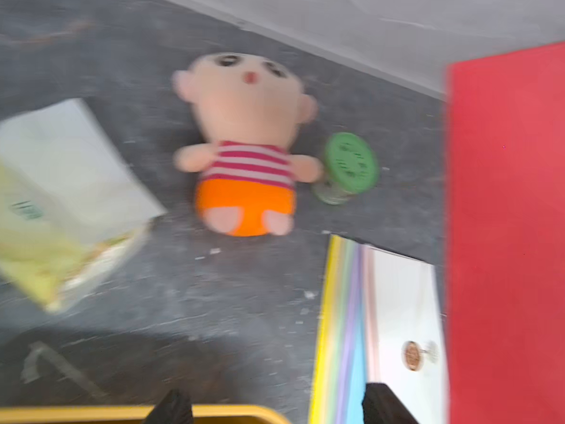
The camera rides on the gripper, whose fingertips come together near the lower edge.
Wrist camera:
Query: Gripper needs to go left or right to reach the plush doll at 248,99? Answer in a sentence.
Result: To line up with the plush doll at 248,99, the gripper must shift left.
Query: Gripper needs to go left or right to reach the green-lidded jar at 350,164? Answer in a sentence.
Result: To line up with the green-lidded jar at 350,164, the gripper must shift right.
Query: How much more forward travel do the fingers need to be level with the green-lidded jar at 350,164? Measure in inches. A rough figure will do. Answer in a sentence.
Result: The axial distance from the jaws to the green-lidded jar at 350,164 is 12 inches.
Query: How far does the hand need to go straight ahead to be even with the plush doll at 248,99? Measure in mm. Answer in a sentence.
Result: The fingertips would come level with the plush doll at 248,99 after a forward move of 248 millimeters.
